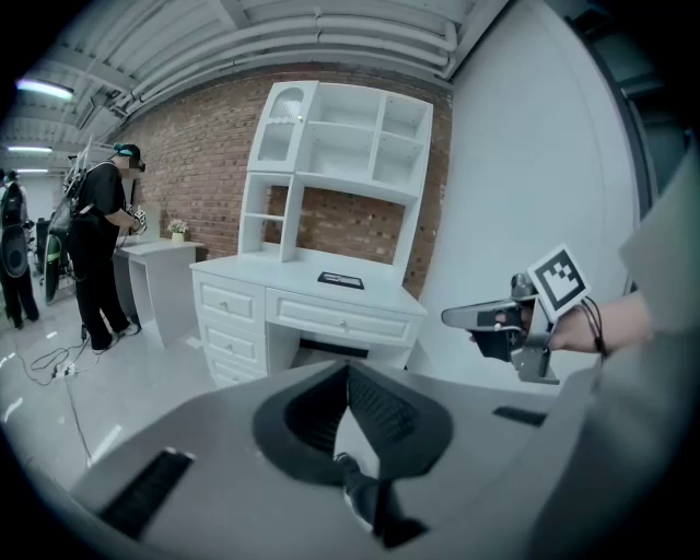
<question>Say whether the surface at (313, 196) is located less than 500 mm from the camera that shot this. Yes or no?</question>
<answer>No.</answer>
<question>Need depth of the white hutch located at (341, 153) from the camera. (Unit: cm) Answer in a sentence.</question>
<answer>The camera sees the white hutch located at (341, 153) at a depth of 96.7 cm.</answer>
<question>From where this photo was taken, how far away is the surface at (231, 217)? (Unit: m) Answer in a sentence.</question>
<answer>Along the camera's viewing axis, the surface at (231, 217) is 1.129 m out.</answer>
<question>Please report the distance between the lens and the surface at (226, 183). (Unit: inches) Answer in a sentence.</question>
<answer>Looking through the camera, the surface at (226, 183) is about 41.6 in away.</answer>
